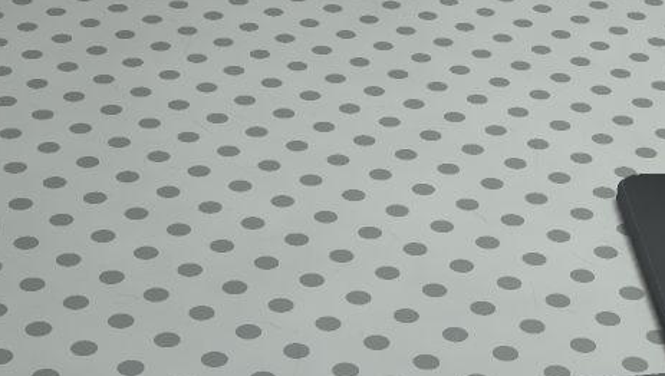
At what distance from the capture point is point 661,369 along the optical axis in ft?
2.07

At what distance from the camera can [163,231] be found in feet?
2.29

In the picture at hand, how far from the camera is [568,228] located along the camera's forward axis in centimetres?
70.8

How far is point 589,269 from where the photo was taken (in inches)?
26.94

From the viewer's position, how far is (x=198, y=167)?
2.427 ft

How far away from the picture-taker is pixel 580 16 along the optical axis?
0.87 meters

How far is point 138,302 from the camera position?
0.66m
